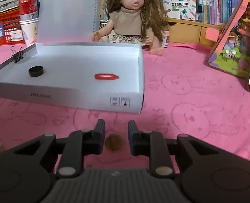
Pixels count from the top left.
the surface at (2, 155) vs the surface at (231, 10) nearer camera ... The surface at (2, 155)
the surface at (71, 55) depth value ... 39.6 cm
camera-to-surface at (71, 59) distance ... 38.0 cm
